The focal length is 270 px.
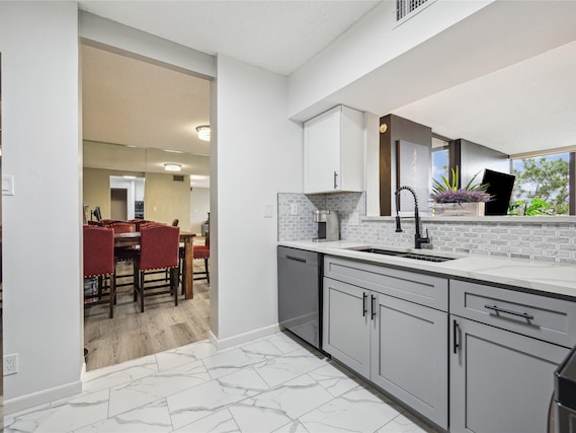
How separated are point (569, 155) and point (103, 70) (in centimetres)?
665

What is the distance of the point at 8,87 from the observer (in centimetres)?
151

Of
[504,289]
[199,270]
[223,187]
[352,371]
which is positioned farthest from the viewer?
[199,270]

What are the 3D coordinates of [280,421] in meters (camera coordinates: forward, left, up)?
(1.47, 0.04, -1.12)

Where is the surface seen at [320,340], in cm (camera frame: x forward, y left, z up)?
(208, -25, -96)

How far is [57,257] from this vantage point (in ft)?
5.32

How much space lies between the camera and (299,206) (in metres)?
2.73

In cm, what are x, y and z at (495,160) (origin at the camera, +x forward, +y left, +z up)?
(527, -405, 109)

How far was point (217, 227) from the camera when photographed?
7.36ft

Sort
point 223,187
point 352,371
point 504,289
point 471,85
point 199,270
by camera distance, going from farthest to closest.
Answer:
point 199,270 > point 471,85 > point 223,187 > point 352,371 > point 504,289

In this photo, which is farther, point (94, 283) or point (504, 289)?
point (94, 283)

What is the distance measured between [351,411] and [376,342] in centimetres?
40

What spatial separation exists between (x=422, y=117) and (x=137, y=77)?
136 inches

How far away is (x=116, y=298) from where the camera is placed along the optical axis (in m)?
3.62

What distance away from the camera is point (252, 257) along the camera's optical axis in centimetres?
243

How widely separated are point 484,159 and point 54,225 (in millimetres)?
6181

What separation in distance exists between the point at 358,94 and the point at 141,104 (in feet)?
9.04

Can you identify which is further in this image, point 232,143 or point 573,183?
point 573,183

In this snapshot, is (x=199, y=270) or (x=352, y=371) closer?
(x=352, y=371)

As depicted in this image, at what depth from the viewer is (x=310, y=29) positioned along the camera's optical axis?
1985 mm

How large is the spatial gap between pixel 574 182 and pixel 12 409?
20.0 feet

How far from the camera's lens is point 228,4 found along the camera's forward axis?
1736mm

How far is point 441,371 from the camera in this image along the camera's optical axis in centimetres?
128
